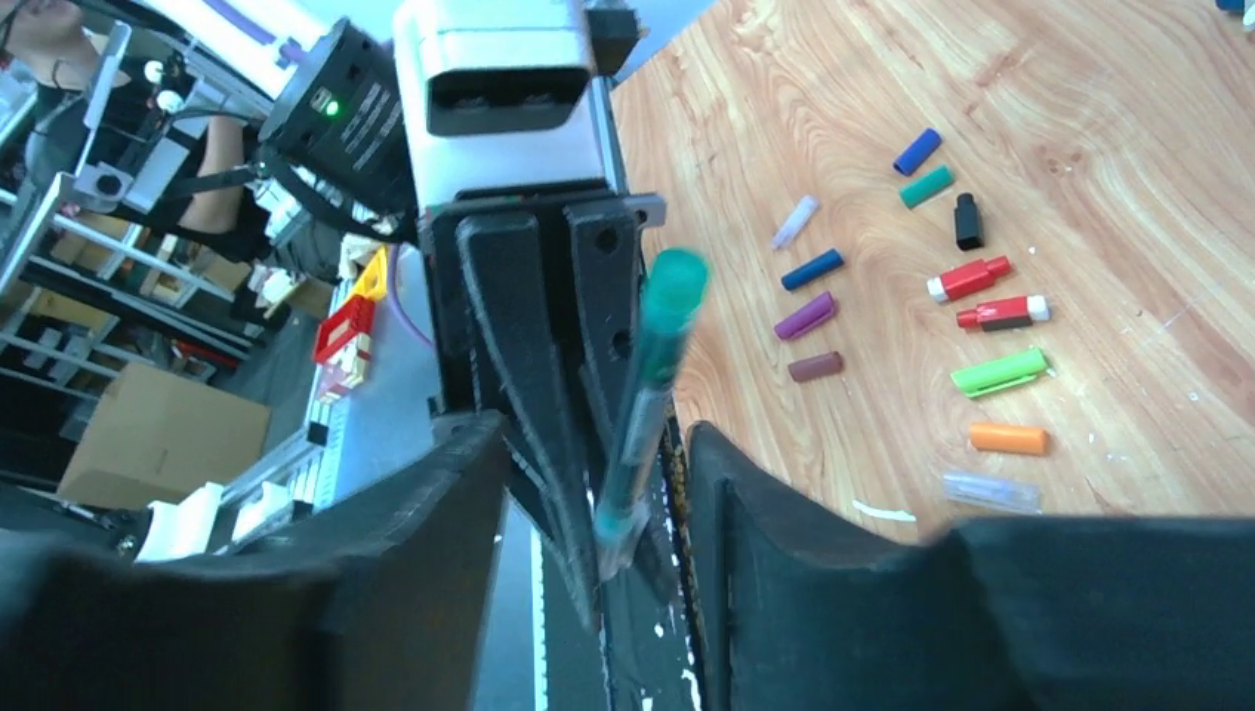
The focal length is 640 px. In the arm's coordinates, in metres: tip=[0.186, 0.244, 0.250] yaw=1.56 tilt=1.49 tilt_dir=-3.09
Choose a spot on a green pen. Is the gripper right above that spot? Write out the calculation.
Green pen: at (1017, 369)
Spot straight below the gripper: (916, 606)
Error right in the picture ≈ 0.077 m
Error up in the picture ≈ 0.098 m
Picture right, in the arm's axes = (cos(yaw), sin(yaw)) = (cos(1.56), sin(1.56)) = (0.011, 1.000)
Picture up, in the arm's axes = (-sin(yaw), cos(yaw)) = (-1.000, 0.011)
Move = error right · picture right + error up · picture up = 0.077 · (0.011, 1.000) + 0.098 · (-1.000, 0.011) = (-0.097, 0.078) m
Target = tip + move = (0.186, 0.244) + (-0.097, 0.078) = (0.089, 0.322) m
Distance to move = √((-0.097)² + 0.078²) = 0.124 m
Lined up (within 0.02 m)? 0.124 ≥ 0.02, so no
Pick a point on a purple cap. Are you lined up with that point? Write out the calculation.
Purple cap: at (817, 311)
Spot straight below the gripper: (916, 606)
Error right in the picture ≈ -0.014 m
Error up in the picture ≈ 0.177 m
Picture right, in the arm's axes = (cos(yaw), sin(yaw)) = (cos(1.56), sin(1.56)) = (0.011, 1.000)
Picture up, in the arm's axes = (-sin(yaw), cos(yaw)) = (-1.000, 0.011)
Move = error right · picture right + error up · picture up = -0.014 · (0.011, 1.000) + 0.177 · (-1.000, 0.011) = (-0.177, -0.012) m
Target = tip + move = (0.186, 0.244) + (-0.177, -0.012) = (0.009, 0.232) m
Distance to move = √((-0.177)² + (-0.012)²) = 0.177 m
Lined up (within 0.02 m)? 0.177 ≥ 0.02, so no
